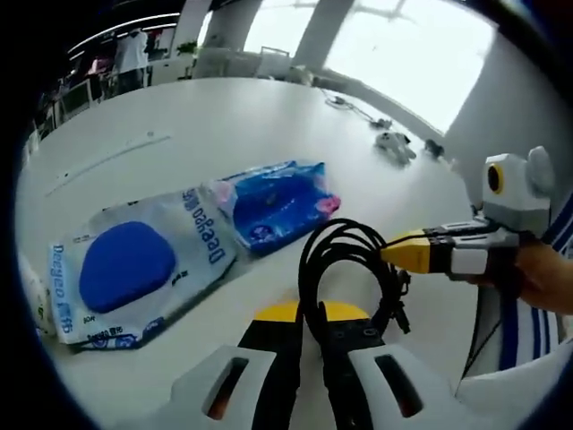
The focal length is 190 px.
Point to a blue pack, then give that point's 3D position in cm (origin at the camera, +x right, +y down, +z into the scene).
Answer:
(277, 204), at (-2.8, -1.7, 19.8)

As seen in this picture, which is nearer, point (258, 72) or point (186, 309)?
point (186, 309)

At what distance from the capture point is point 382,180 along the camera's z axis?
36.1cm

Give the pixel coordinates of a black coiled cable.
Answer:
[345, 255]

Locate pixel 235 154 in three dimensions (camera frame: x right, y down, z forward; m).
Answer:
(-0.103, -0.099, 0.258)

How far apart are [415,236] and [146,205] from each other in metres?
0.26

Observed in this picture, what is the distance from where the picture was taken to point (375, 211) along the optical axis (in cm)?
27.5

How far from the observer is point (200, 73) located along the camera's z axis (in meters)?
1.73

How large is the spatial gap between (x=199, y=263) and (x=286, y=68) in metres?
2.25

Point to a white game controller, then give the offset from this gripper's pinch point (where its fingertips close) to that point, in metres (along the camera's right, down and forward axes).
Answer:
[394, 143], offset (0.278, -0.289, 0.383)

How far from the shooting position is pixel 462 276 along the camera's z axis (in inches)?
4.41

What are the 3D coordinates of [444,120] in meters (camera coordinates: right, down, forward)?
(1.363, -0.982, 1.290)

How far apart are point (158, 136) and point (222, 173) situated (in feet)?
0.56

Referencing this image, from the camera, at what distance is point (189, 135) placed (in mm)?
256

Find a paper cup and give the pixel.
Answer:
(31, 300)

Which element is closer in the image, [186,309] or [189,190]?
[186,309]

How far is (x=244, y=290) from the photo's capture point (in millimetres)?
142

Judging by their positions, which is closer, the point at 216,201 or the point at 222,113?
the point at 216,201

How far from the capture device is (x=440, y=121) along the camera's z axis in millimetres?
1329

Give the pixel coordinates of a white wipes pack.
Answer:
(134, 269)

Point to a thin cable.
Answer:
(345, 103)

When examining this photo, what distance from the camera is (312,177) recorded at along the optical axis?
8.85 inches

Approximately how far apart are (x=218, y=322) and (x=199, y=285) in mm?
31
